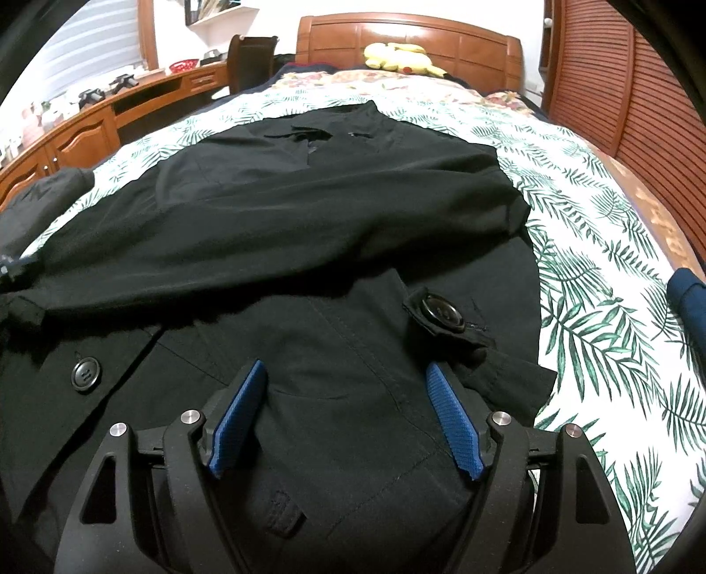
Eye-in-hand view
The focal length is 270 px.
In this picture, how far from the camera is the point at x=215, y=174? 25.9cm
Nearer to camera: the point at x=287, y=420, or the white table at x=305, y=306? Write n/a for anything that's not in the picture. n/a
